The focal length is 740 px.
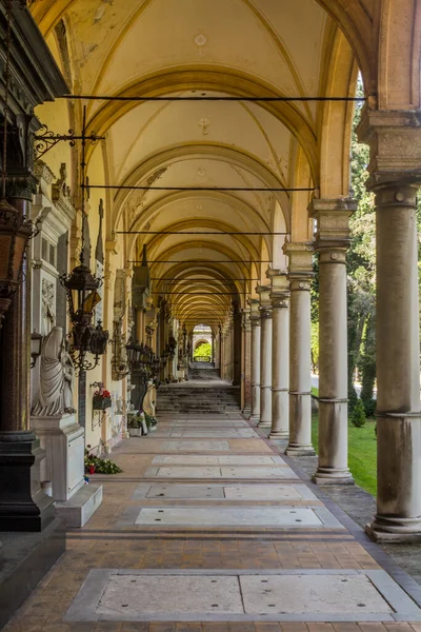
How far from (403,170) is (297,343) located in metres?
7.33

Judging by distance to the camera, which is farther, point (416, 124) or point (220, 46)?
point (220, 46)

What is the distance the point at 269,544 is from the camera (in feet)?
25.8

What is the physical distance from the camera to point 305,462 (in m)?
14.5

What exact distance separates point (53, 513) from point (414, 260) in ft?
14.9

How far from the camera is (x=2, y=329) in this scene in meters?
6.58

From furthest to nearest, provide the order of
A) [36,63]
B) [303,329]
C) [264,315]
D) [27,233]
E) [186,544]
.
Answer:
[264,315] > [303,329] > [186,544] > [36,63] > [27,233]

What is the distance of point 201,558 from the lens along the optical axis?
285 inches

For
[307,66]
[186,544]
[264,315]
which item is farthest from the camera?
[264,315]

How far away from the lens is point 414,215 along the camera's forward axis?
8.06m

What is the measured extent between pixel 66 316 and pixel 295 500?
175 inches

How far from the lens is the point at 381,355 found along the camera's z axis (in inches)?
316

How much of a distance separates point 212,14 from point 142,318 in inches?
531

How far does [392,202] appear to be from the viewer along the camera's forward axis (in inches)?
315

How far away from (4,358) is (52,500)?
149 centimetres

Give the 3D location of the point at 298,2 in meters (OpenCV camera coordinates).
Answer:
(1.30, -4.64, 10.96)

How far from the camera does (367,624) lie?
5348mm

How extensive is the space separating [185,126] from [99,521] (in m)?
10.1

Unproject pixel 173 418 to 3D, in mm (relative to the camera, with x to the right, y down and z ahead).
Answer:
(-1336, 3670, 26469)

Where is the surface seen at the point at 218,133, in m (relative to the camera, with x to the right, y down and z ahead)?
(0.18, -4.14, 16.80)

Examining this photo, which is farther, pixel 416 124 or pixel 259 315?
pixel 259 315

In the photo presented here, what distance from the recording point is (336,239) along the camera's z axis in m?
11.6

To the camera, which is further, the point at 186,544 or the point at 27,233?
the point at 186,544
